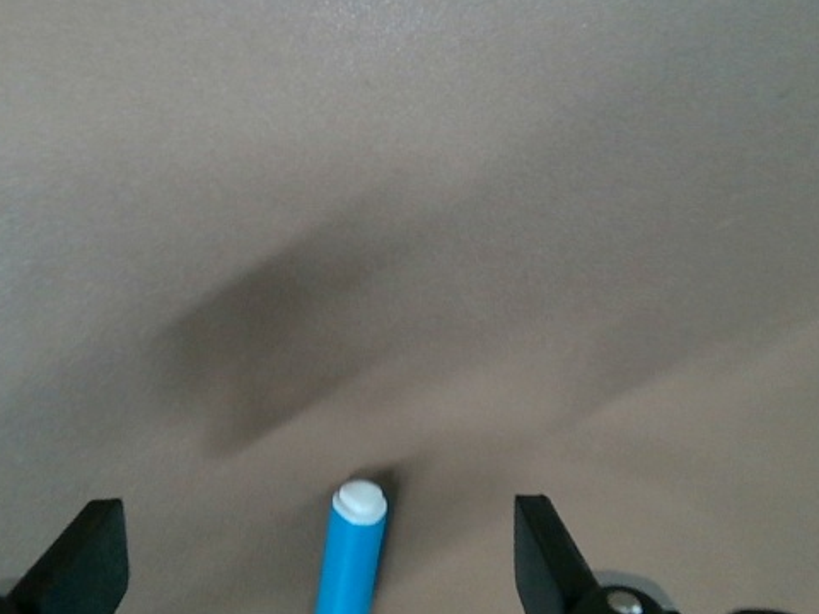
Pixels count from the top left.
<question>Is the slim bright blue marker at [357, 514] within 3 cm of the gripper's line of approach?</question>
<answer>Yes</answer>
